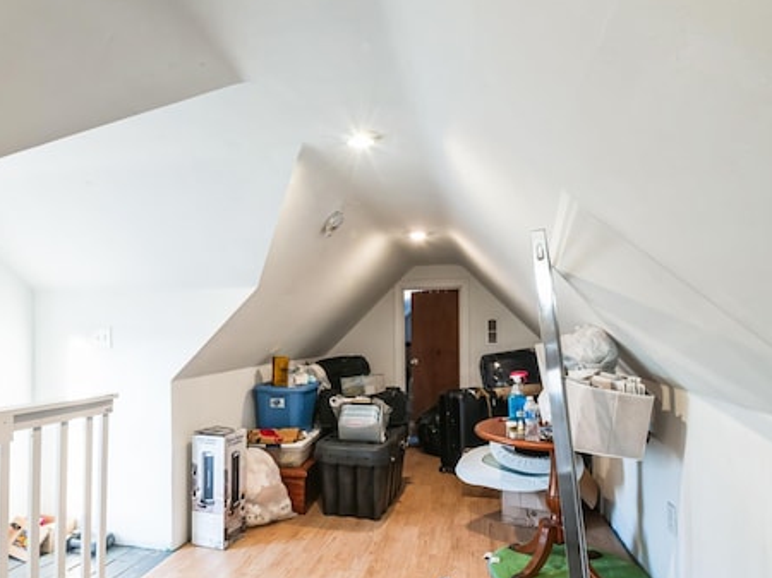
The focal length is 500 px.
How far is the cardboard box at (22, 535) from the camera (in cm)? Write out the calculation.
Opposite edges: (23, 516), (23, 561)
Real size ≈ 26.8 cm
Apparent size = 561 - 516 = 45 px
Depth = focal length · real size / apparent size = 500 · 26.8 / 45 = 297.8 cm
